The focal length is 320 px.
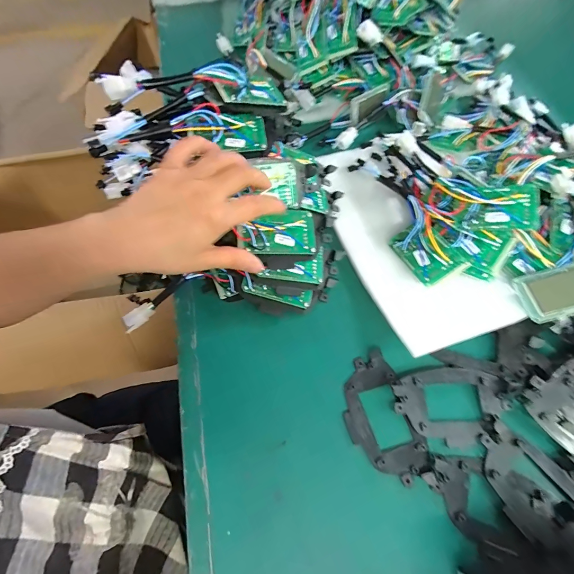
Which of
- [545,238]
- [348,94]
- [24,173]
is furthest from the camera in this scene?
[24,173]

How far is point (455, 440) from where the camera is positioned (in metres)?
0.30

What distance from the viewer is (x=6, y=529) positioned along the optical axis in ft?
0.68

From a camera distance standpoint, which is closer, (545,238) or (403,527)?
(403,527)

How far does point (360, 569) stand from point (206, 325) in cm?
25.9

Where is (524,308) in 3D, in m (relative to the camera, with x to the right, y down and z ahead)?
(0.251, 0.023, 0.333)

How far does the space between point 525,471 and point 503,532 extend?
2.26 inches

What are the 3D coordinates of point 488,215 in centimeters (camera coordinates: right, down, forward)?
(21.9, -7.8, 34.3)

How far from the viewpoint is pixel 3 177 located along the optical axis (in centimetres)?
95.0

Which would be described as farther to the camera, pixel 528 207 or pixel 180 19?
pixel 180 19

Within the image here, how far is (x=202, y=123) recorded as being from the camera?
0.33 metres

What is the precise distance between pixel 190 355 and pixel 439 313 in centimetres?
26.3

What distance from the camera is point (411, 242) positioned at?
0.37m

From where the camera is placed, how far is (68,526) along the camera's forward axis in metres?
0.25

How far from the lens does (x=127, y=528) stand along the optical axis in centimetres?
30.6

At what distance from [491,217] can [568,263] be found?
95 millimetres

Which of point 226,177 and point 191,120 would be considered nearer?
point 226,177

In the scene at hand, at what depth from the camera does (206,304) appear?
1.162 ft

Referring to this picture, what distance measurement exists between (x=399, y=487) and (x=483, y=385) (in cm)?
12.9

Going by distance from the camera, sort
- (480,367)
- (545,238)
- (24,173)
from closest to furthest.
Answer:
1. (480,367)
2. (545,238)
3. (24,173)

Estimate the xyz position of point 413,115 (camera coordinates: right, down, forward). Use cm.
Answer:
(19.0, -25.8, 47.6)

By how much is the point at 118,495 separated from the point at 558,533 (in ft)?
1.29

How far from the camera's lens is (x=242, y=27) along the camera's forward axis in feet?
1.92
